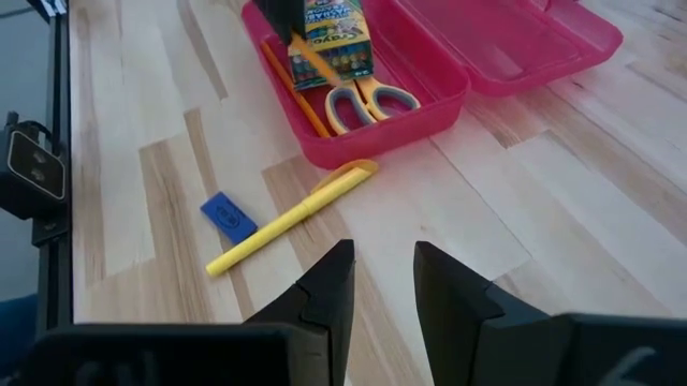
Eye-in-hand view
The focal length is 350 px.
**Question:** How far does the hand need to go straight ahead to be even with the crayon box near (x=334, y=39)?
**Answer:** ~22.7 cm

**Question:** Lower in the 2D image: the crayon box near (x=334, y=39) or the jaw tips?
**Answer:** the jaw tips

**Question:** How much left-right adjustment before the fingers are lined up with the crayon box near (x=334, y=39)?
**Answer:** left: 2.3 cm

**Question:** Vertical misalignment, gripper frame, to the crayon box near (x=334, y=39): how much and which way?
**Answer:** up: 7.6 cm

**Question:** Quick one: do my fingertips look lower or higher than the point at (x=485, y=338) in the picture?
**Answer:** higher

